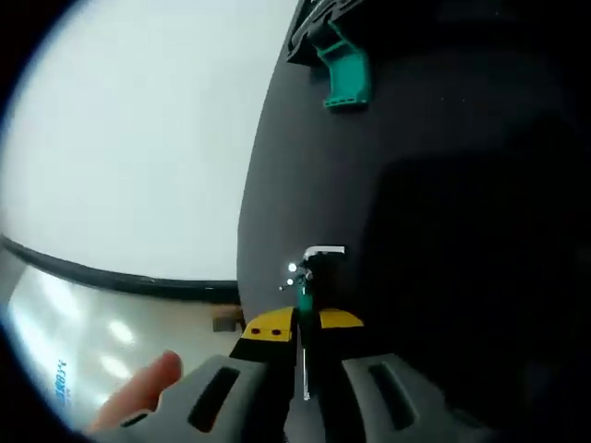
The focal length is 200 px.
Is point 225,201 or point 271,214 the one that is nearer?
point 271,214

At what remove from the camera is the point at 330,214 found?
126 mm

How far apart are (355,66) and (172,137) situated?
1.311 feet

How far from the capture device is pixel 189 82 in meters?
0.288

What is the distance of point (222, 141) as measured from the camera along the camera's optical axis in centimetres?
37.8

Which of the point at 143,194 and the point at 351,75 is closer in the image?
the point at 351,75

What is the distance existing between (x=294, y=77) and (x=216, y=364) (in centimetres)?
29.4

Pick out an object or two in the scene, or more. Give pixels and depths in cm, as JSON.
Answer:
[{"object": "green latch", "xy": [345, 78], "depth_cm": 9.7}, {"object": "black toolbox", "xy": [416, 185], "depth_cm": 6.9}]

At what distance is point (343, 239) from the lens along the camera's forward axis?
4.44 inches

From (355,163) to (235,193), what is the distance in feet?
1.260

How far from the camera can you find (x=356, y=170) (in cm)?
10.3

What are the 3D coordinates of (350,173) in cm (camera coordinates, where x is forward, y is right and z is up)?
(10.8, 2.9, 2.8)

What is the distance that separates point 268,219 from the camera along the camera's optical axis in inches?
10.05

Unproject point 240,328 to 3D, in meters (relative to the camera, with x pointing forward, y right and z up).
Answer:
(0.453, -0.159, -0.286)

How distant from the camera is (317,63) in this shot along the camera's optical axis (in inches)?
4.75

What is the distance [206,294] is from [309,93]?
545 millimetres

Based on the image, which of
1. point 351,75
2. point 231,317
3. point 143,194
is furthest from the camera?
point 231,317

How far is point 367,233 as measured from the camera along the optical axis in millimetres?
94
